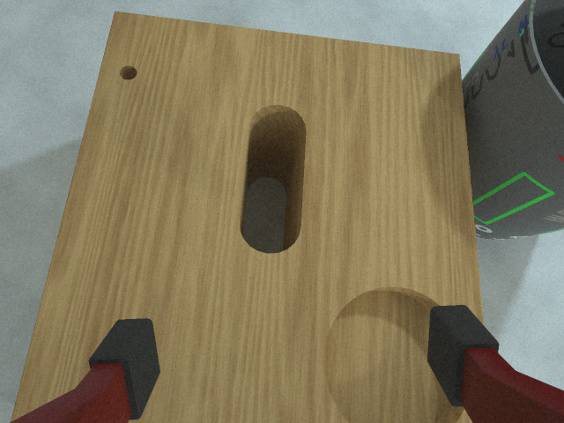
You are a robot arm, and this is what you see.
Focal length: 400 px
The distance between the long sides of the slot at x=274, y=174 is 2.1 centimeters.
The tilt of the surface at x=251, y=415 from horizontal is 0 degrees.
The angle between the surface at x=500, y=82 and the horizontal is 89 degrees.
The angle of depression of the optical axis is 71 degrees.
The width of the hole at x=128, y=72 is 0.6 centimeters.
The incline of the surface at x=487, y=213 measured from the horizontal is 85 degrees.
